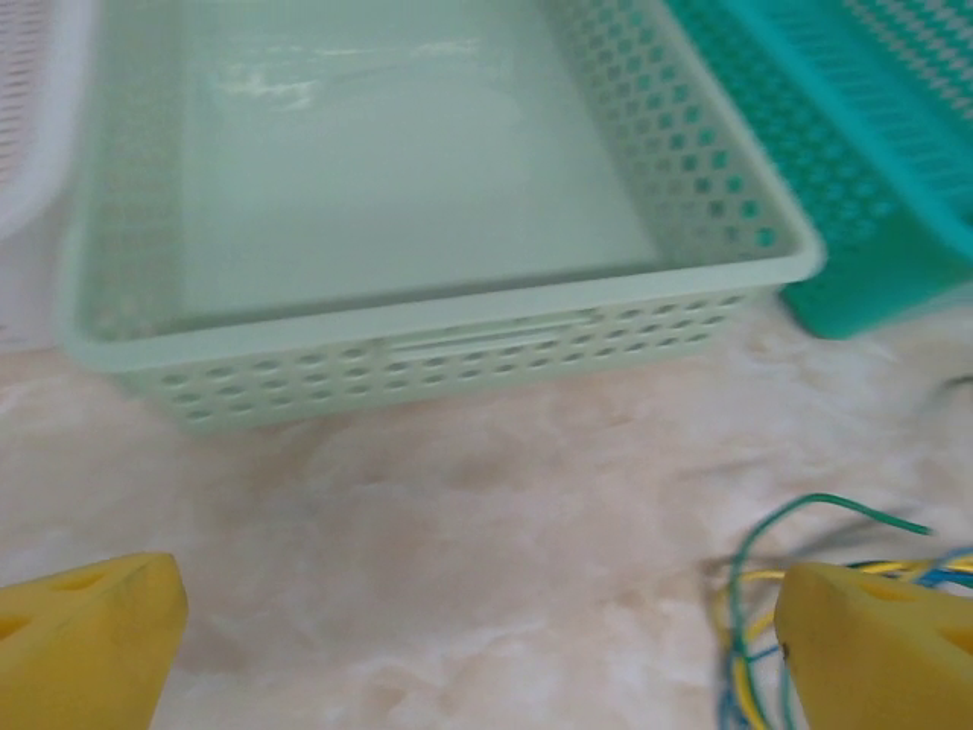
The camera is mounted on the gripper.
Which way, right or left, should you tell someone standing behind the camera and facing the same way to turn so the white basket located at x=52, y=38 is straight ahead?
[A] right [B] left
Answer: B
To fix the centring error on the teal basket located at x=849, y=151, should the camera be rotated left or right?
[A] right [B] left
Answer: A
